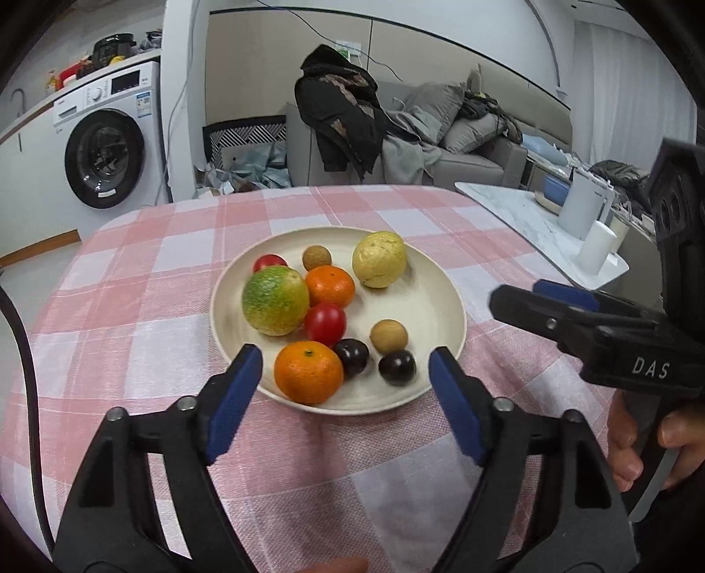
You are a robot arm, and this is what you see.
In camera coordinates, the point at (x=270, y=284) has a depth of 16.5 centimeters.
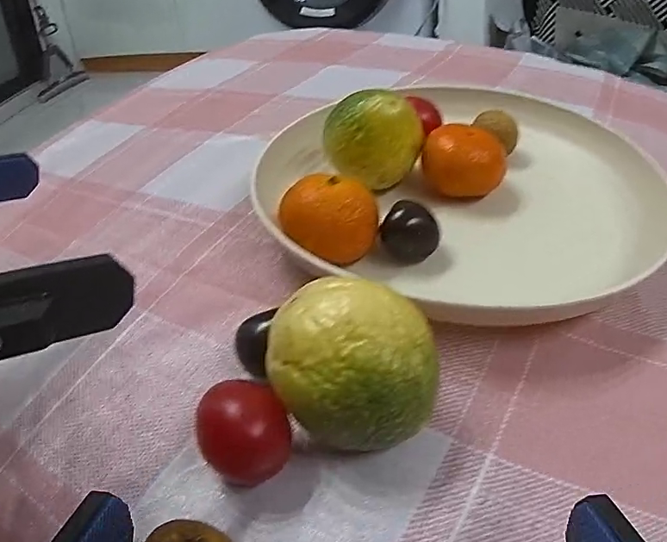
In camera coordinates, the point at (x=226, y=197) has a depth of 28.1 centimeters.
